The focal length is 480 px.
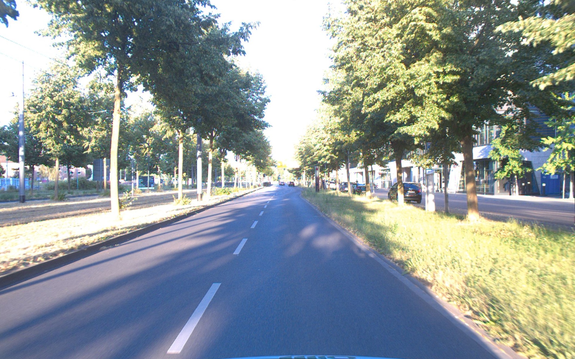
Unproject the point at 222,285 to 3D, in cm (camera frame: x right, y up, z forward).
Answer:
(-102, -151, 704)

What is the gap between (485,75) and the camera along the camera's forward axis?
12.6 m

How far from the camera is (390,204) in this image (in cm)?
2783

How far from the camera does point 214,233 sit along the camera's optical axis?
13.9 m

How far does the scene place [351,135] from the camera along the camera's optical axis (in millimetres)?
24508

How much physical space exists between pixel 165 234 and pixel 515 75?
10.1 metres

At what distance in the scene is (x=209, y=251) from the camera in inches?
410

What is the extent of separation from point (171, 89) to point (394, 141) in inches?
531

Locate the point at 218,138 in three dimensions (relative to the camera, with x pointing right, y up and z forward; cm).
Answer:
(-686, 336, 4482)

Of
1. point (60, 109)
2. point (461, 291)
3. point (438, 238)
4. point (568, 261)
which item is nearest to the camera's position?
point (461, 291)

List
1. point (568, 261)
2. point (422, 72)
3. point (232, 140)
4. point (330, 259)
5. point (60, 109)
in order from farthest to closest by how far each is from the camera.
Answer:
point (232, 140), point (60, 109), point (422, 72), point (330, 259), point (568, 261)

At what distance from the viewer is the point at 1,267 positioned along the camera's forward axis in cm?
722

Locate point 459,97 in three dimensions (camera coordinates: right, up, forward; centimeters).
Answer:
(487, 219, 1408)

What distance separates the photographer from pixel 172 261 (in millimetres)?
9111

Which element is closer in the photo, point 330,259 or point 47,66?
point 330,259

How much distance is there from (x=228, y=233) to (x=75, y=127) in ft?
92.9

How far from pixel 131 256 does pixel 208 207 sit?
1652 cm

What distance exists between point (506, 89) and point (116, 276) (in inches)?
420

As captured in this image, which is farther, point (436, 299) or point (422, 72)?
point (422, 72)

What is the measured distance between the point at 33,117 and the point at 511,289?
35461 mm

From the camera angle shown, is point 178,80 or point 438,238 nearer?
point 438,238

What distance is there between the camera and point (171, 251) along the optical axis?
33.9 feet

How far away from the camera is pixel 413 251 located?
907cm
